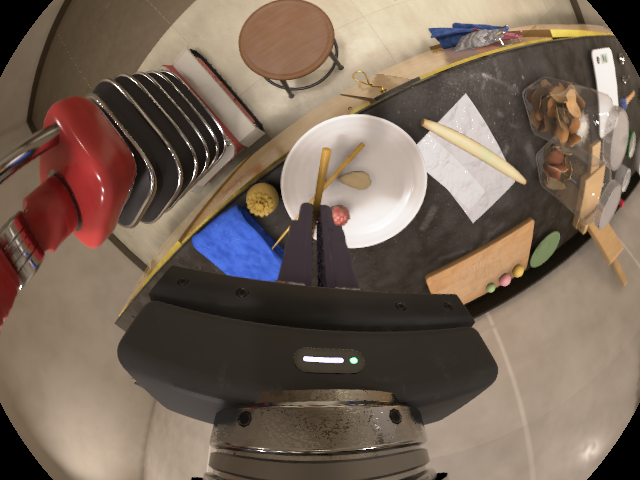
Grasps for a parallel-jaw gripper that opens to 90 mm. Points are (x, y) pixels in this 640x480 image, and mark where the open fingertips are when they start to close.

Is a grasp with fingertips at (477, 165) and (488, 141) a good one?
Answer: Yes

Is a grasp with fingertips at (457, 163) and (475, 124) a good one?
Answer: Yes

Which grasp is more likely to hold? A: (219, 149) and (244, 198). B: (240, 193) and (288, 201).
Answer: B

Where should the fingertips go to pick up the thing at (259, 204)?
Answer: [[250, 171], [273, 217]]

